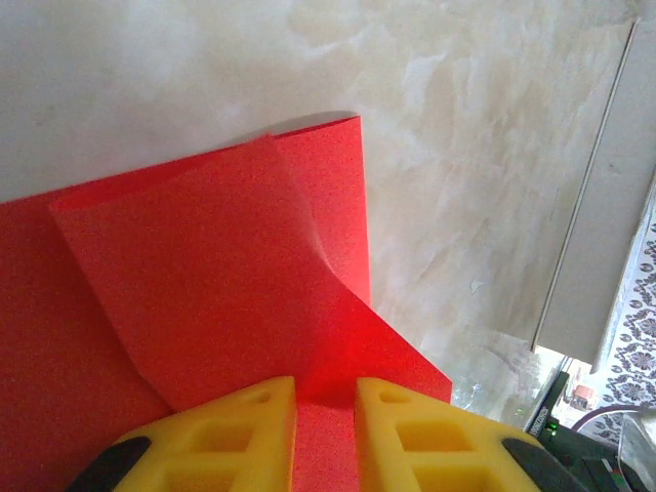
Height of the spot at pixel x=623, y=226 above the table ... 33 mm.
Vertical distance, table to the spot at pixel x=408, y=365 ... 17 mm.
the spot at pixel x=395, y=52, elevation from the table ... 0 mm.
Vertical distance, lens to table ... 60 mm.
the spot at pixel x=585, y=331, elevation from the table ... 30 mm.
